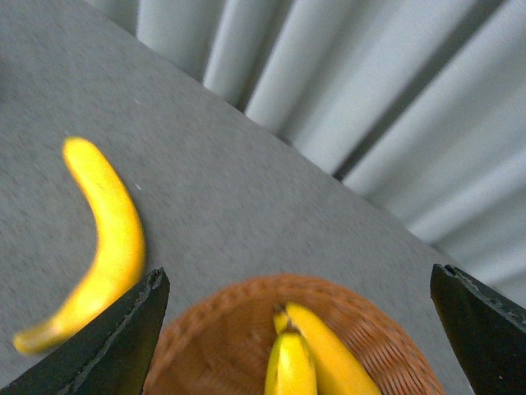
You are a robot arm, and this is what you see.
need to line the fingers up with the curved banana at column 116, row 271, which way, left or right?
left
What lateral offset separates the straight banana at column 291, row 374 from the gripper's fingertips? Use mm.
right 11
is the banana basket at column 212, row 351 on the gripper's right side
No
How far back from the lens is the straight banana at column 291, row 374? Use mm.
222
